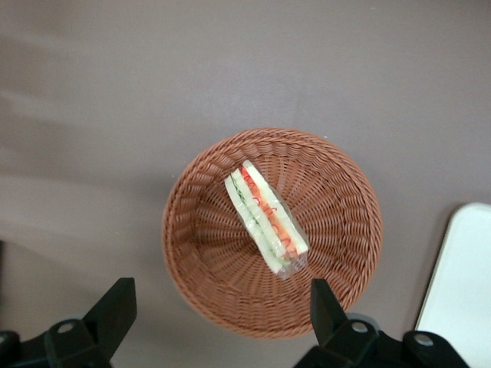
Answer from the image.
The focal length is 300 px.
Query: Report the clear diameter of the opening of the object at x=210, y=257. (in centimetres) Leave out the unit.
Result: 27.2
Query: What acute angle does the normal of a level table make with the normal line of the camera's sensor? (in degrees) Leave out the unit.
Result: 8
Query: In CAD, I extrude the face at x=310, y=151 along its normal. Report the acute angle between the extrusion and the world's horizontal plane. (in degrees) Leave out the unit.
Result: 27
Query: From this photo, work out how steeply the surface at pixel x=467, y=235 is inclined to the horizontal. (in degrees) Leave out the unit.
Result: 0
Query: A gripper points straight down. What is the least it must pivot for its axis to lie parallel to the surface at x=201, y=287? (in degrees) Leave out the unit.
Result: 32
